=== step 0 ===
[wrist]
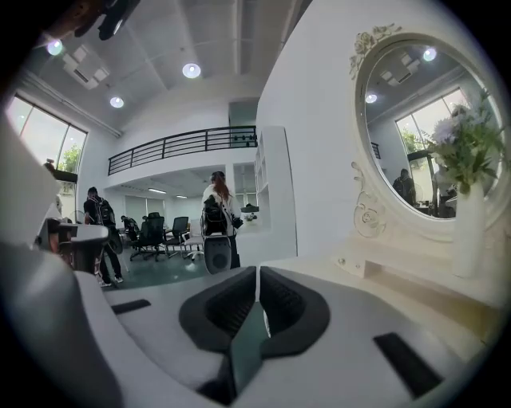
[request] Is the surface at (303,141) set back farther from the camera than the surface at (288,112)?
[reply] No.
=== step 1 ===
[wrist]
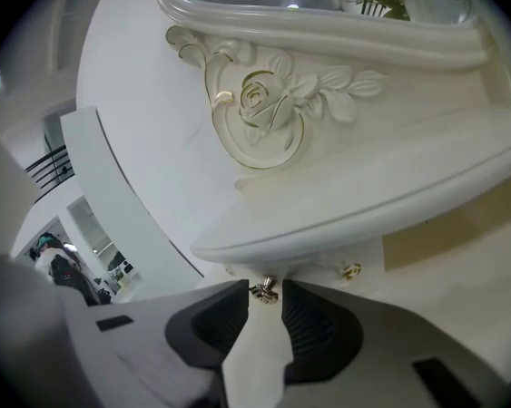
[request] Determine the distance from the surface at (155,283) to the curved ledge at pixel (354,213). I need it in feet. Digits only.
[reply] 2.9
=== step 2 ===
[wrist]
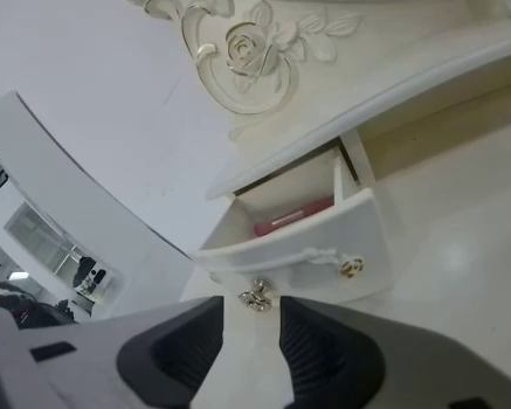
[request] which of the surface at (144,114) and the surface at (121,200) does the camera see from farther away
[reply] surface at (121,200)
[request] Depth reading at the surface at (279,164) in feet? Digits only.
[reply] 0.5
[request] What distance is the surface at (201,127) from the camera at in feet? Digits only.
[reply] 1.0
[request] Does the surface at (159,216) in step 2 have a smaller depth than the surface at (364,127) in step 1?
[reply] No.
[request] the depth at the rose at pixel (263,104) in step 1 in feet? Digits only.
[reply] 0.4
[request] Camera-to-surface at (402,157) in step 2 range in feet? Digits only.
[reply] 0.6
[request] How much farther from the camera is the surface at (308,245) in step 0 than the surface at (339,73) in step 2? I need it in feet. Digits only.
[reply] 2.4
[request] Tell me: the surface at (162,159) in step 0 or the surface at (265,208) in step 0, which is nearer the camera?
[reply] surface at (265,208) in step 0
